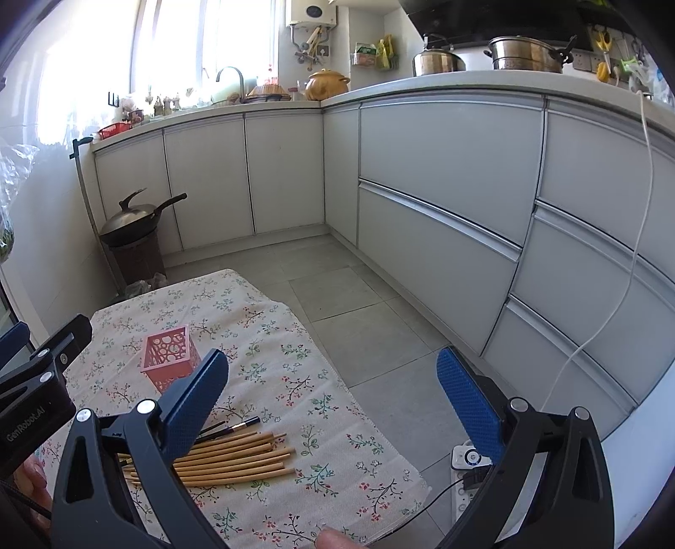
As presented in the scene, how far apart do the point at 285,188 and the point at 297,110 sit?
0.42m

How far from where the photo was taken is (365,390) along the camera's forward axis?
65.8 centimetres

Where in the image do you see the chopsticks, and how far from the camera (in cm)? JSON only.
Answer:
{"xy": [241, 458], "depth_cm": 26.2}

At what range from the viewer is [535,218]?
1.290 feet

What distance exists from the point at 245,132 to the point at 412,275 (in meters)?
1.00

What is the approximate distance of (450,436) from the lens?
0.51m

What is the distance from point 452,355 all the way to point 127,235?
3.729ft

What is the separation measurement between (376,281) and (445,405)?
0.63 m

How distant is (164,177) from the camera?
39.03 inches

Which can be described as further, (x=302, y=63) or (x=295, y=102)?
(x=302, y=63)

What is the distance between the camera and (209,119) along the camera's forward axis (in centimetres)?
95.5

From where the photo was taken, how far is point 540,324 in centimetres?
42.3

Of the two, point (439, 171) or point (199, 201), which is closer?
point (439, 171)

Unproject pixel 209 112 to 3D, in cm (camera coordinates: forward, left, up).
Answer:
(93.5, 58.4, 78.7)

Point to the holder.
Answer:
[169, 355]

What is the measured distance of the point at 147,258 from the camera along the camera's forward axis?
91.5cm

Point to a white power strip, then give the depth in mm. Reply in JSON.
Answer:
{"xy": [464, 465], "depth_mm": 400}

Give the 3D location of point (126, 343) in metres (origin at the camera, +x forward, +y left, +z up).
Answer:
(0.411, 0.439, -0.136)

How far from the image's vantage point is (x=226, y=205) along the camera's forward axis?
47.76 inches

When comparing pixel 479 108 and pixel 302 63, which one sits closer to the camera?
pixel 479 108
